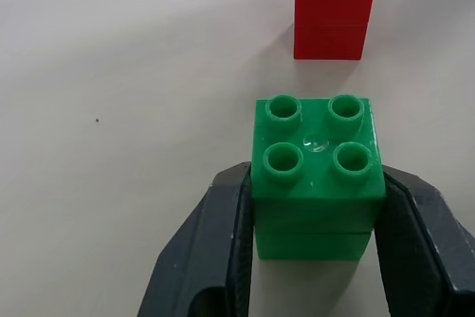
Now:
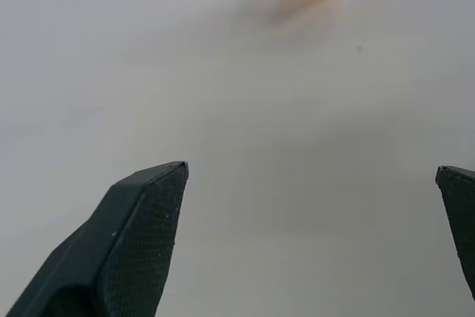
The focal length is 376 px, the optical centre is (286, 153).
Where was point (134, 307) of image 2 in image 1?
on the gripper
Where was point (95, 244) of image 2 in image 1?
on the gripper
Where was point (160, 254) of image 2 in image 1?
on the gripper
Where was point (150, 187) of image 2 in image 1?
on the gripper
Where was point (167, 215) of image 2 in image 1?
on the gripper
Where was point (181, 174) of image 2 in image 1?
on the gripper
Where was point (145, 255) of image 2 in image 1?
on the gripper
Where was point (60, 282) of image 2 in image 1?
on the gripper
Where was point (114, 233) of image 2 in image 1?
on the gripper
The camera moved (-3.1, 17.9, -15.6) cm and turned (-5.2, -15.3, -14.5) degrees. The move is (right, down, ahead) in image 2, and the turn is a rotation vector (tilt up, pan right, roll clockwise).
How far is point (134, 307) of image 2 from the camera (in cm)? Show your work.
Same point in image 1: it moves with the camera, so can't triangulate
Depth by eye ≈ 6.8 cm
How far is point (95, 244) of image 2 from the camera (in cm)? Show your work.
Same point in image 1: it moves with the camera, so can't triangulate
Depth by eye ≈ 6.1 cm
